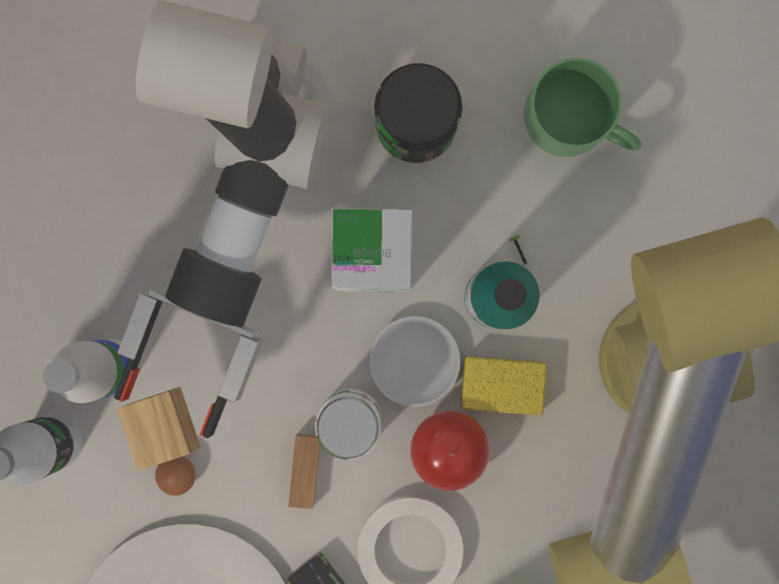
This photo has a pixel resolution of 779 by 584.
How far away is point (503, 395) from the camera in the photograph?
1.476 m

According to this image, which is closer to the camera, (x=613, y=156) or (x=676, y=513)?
(x=676, y=513)

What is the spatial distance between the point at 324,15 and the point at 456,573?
2.001 feet

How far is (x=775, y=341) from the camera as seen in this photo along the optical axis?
3.839ft

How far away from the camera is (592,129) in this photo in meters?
1.510

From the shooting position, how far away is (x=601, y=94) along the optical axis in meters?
1.511

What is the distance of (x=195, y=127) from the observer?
4.970 ft

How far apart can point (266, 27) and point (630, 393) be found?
1.819 ft

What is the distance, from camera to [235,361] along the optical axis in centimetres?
134.3

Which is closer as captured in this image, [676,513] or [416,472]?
[676,513]

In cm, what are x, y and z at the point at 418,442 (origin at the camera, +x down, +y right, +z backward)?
(15.4, 3.0, -144.9)

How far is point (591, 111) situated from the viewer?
1.511m

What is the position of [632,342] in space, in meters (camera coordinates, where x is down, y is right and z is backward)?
(0.049, 0.236, -1.369)

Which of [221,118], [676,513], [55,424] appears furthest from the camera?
[55,424]

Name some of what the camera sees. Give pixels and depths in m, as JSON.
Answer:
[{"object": "ball", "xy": [175, 476], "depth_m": 1.466}]

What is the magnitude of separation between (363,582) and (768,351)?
49.7 centimetres

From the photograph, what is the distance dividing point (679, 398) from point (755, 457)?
0.360 m

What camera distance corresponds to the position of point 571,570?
51.41 inches
